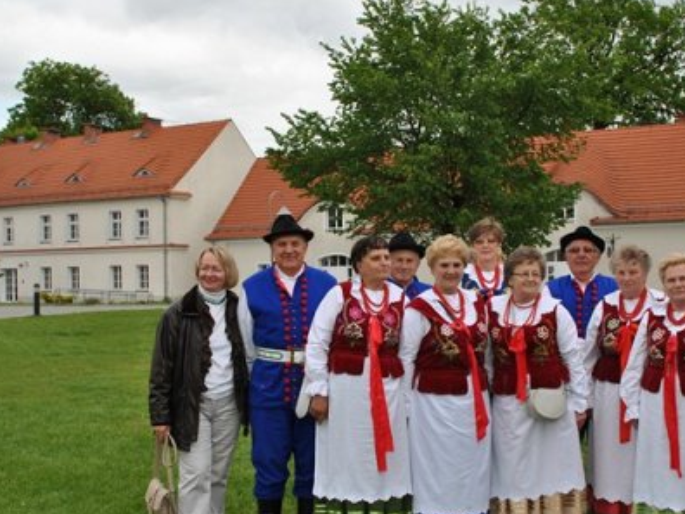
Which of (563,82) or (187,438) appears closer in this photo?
(187,438)

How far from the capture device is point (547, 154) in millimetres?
19560

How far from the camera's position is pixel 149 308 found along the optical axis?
29435mm

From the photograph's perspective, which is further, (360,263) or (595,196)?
(595,196)

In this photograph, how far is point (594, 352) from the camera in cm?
536

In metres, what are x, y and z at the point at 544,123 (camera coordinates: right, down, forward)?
(4.00, -2.64, 19.05)

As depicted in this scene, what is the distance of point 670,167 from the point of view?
3119cm

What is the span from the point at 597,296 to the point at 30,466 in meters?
4.59

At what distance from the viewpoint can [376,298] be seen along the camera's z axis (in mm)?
4998

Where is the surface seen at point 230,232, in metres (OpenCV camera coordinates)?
(-4.47, -0.97, 39.06)

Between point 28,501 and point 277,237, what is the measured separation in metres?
2.79

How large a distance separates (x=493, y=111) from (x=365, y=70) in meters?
2.58

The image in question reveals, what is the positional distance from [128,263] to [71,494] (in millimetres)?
35334

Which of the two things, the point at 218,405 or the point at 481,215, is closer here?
the point at 218,405

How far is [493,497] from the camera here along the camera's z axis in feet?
16.9

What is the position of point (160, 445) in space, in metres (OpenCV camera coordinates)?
(-0.97, 1.01, 5.21)

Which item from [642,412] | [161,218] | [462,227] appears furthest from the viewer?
[161,218]

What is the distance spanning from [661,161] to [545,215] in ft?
48.6

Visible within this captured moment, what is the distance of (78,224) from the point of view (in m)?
43.1

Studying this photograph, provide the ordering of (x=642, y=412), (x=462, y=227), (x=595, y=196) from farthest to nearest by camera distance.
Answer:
(x=595, y=196)
(x=462, y=227)
(x=642, y=412)

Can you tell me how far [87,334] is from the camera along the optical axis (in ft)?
67.5

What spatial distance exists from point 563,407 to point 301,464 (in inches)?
56.1

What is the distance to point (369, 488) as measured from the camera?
4.95 metres
